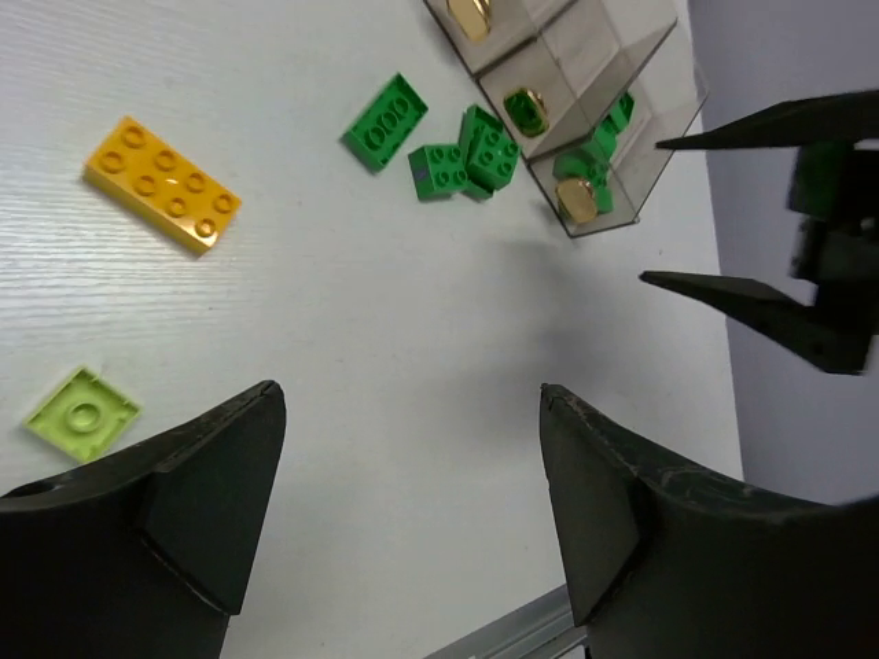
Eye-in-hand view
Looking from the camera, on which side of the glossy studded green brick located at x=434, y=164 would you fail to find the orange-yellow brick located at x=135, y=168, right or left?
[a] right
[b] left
[a] right
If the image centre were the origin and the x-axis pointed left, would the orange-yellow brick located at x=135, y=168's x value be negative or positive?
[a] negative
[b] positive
[b] positive
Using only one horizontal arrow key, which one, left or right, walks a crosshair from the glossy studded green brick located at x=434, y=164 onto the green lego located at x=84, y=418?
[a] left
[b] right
[a] left
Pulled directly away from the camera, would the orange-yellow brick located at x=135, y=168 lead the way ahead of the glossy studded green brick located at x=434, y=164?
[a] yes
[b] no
[b] no
